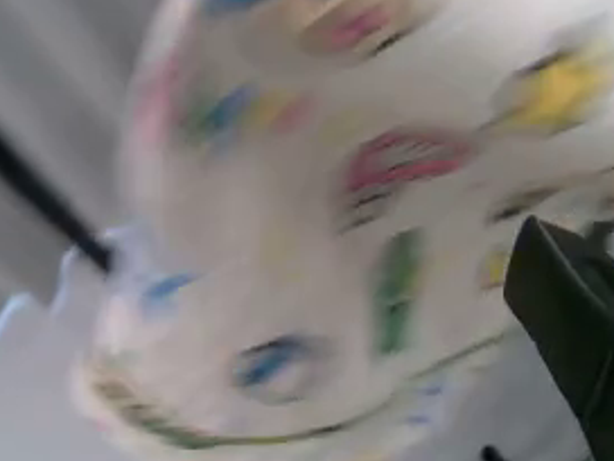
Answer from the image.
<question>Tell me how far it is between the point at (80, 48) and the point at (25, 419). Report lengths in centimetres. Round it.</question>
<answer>approx. 69 centimetres</answer>
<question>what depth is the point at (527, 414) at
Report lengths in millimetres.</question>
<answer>approx. 1038 millimetres</answer>
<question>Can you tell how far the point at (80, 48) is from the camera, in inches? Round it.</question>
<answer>approx. 49 inches</answer>
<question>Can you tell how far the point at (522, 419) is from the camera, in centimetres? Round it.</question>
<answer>approx. 104 centimetres</answer>
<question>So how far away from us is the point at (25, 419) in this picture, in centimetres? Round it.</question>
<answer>approx. 131 centimetres</answer>
